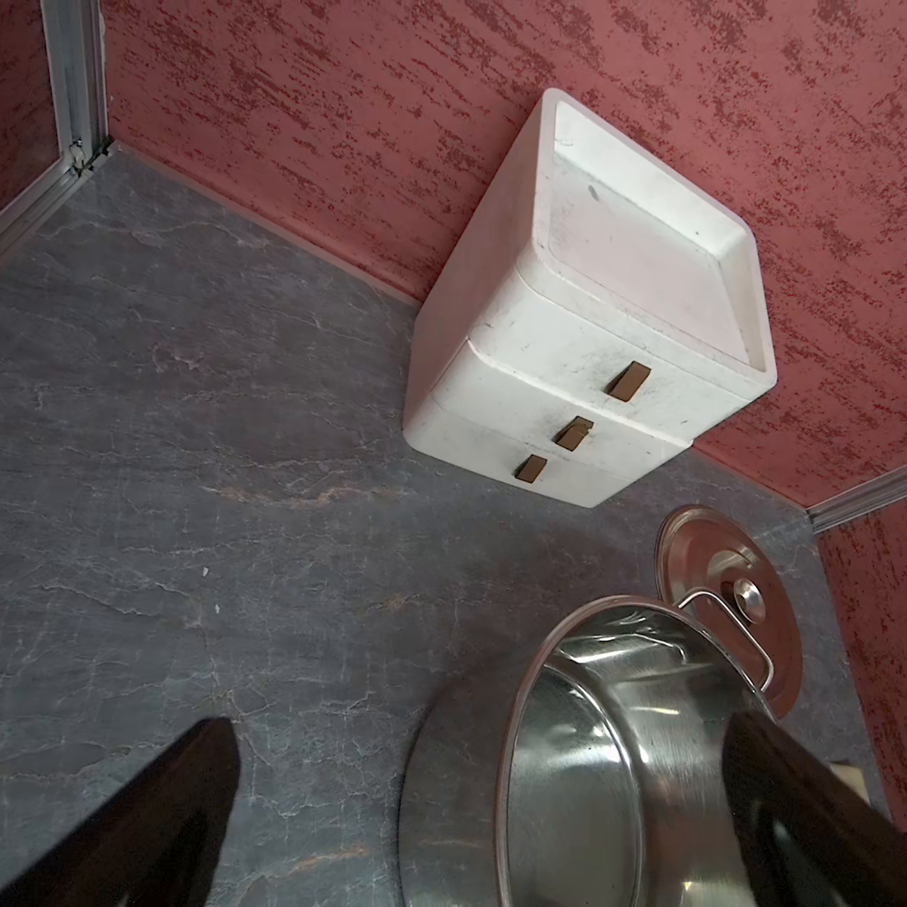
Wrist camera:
What's the approach distance from the fingertips to the white three-drawer box at (589, 345) in centimeters?
Answer: 34.4cm
The pot at (564, 801): how far in front of the fingers, along the direction the hand points in centimeters?
Answer: 21.1cm
If the end effector should aim straight at the pot at (564, 801), what in-plane move is needed in centimeters?
Answer: 7.4cm to the right, 37.9cm down
Identify whether the white three-drawer box at (589, 345) is left or right of the gripper in the image.
Answer: Right
